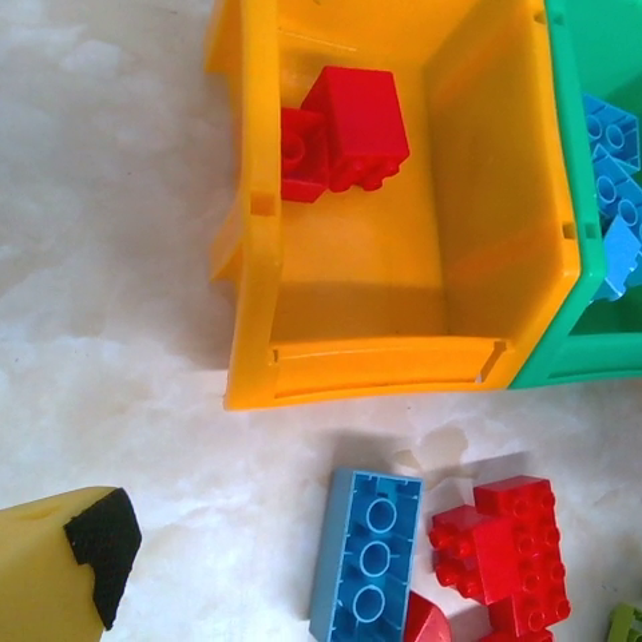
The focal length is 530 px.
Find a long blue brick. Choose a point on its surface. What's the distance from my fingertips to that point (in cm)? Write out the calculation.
Where the fingertips would meet: at (391, 517), depth ≈ 9.4 cm
Long blue brick: at (367, 589), depth ≈ 20.0 cm
Ahead = object depth − fingertip depth = 20.0 − 9.4 = 10.6 cm
Right of the fingertips ≈ -0.8 cm
Down from the fingertips ≈ 6.7 cm
Total distance = √(ahead² + right² + down²) = √(10.6² + (-0.8)² + 6.7²) = 12.6 cm
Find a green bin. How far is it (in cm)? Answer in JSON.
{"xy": [623, 356], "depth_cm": 25.0}
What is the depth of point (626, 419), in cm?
30.5
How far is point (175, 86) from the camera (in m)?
0.22
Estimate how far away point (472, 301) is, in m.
0.23
